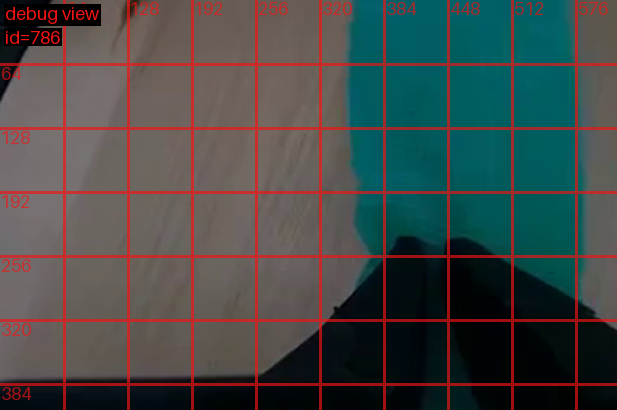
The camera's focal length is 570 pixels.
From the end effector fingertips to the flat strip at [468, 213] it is 0.014 m.
